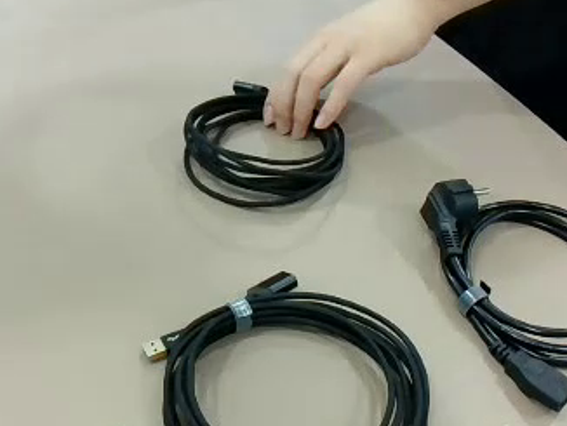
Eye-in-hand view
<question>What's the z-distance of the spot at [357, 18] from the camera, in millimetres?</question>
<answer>531 millimetres</answer>
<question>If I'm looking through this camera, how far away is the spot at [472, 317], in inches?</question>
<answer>15.7 inches</answer>
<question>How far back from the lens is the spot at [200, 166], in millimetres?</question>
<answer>499 millimetres</answer>
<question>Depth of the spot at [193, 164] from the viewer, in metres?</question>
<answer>0.511 metres</answer>
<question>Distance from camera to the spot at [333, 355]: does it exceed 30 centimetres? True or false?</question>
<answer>true</answer>
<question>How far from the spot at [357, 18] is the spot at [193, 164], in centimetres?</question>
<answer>19.0 centimetres</answer>
